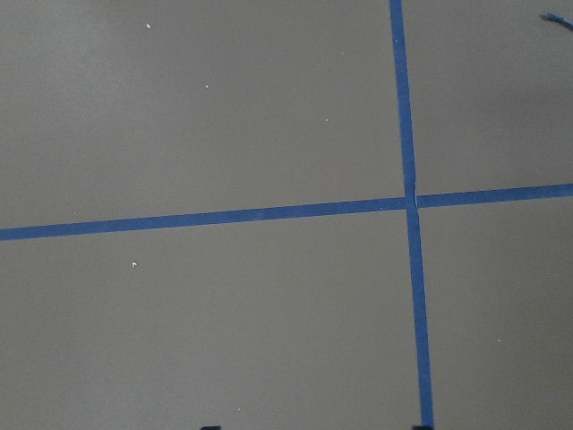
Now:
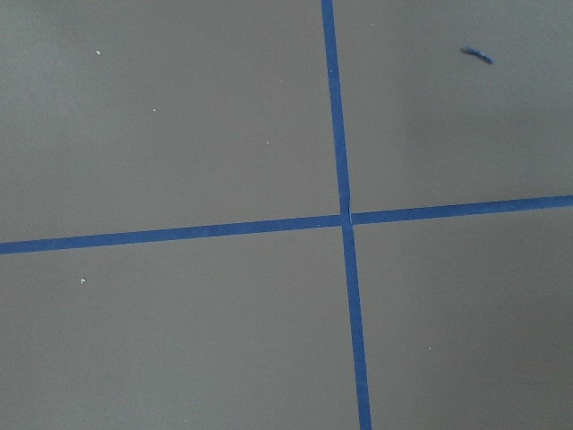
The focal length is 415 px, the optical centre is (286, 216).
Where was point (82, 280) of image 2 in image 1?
[134, 264]
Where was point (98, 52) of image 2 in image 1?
[148, 25]
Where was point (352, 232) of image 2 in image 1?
[417, 216]
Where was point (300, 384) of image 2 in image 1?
[359, 375]
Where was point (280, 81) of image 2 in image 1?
[341, 54]
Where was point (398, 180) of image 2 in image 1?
[469, 160]
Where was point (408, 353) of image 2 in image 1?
[476, 345]
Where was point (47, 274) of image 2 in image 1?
[99, 257]
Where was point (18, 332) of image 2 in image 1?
[70, 316]
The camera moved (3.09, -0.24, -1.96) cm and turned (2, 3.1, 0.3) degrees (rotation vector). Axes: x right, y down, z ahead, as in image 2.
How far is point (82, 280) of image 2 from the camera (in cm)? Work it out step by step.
Match in image 1: (134, 264)
Lens distortion: small
With the camera's turn undone = (134, 264) rotated by (-2, -3.1, -0.3) degrees = (107, 281)
Parallax in x = 107 - 82 = 25 px
Pixels from centre = 107 - 286 = -179 px
Depth = (focal length · move right - pixels from centre · move ahead) / parallax = (415 · 3.09 - (-179) · (-1.96)) / 25 = (1282.35 - 350.84) / 25 = 931.51 / 25 = 37.3 cm
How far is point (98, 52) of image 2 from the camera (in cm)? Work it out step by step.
Match in image 1: (148, 25)
Lens distortion: small
With the camera's turn undone = (148, 25) rotated by (-2, -3.1, -0.3) degrees = (124, 40)
Parallax in x = 124 - 98 = 26 px
Pixels from centre = 124 - 286 = -162 px
Depth = (focal length · move right - pixels from centre · move ahead) / parallax = (415 · 3.09 - (-162) · (-1.96)) / 26 = (1282.35 - 317.52) / 26 = 964.83 / 26 = 37.1 cm
